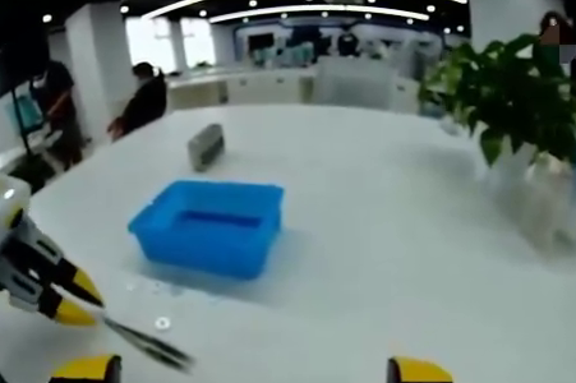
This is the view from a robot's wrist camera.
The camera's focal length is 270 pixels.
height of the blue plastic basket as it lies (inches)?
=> Approx. 2.2 inches.
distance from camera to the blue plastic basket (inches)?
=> Approx. 14.6 inches.
